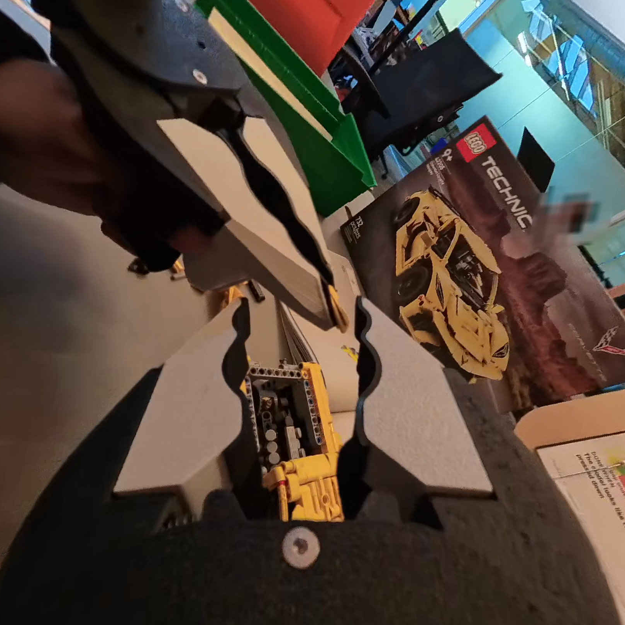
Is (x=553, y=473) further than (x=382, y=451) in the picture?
Yes

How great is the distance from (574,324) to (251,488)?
0.40 metres

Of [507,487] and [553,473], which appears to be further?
[553,473]

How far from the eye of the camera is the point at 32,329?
18.5 cm

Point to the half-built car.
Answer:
[292,415]

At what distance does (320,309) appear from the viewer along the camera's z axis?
0.14 meters

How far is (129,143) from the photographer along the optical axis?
0.344 feet

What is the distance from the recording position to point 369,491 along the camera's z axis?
0.24m

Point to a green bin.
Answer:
[308,123]

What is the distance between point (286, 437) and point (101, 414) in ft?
0.40

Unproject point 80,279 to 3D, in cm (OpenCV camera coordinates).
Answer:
(-16.6, -2.2, 22.0)

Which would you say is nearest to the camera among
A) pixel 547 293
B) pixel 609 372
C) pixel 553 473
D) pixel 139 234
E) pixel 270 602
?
pixel 270 602

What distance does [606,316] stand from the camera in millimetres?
354

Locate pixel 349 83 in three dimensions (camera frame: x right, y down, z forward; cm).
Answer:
(38.9, -243.6, 354.7)

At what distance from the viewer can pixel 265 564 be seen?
4.5 cm

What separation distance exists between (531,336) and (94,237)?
1.557ft

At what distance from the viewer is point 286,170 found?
0.513 ft

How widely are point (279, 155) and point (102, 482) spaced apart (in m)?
0.15

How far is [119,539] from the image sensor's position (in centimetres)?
5.1
